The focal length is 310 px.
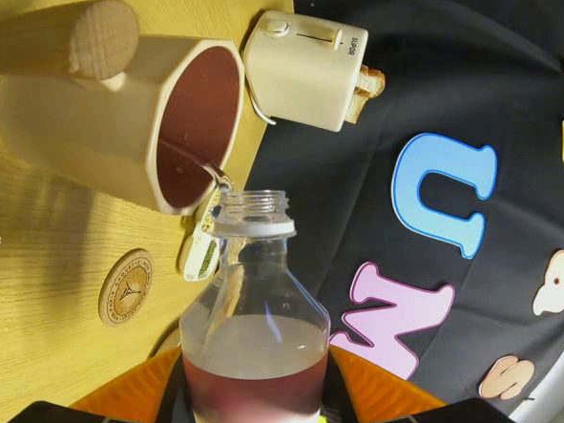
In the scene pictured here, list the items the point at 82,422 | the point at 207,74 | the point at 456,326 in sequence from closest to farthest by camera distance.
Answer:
the point at 82,422 → the point at 207,74 → the point at 456,326

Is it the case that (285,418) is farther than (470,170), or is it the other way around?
(470,170)

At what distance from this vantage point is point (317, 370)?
105mm

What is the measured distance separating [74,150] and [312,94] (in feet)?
1.314

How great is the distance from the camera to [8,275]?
125mm

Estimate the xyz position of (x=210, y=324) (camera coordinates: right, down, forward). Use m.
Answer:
(-0.025, 0.046, 0.104)

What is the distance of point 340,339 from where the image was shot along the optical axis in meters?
0.720

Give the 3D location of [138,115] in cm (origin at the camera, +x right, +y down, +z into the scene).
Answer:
(-3.8, -3.0, 7.3)

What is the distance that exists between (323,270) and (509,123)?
75.5 centimetres

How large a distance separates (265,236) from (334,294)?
0.669 metres

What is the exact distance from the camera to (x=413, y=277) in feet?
2.363

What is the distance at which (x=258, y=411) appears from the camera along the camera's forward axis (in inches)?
3.69

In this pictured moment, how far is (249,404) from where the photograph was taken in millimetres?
94

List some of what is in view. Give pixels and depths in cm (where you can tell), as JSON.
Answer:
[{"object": "cup", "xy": [125, 125], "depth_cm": 7.4}, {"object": "bottle", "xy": [254, 339], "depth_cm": 9.9}, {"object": "cream toaster", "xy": [307, 69], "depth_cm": 38.0}, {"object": "thick wooden handle", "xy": [49, 41]}, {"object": "round wooden coaster", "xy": [125, 288], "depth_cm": 25.4}]

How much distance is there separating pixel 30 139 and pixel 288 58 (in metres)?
0.368

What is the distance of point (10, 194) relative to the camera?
122 mm

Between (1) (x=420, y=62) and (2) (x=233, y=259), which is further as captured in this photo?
(1) (x=420, y=62)

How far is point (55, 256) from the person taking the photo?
0.167 metres
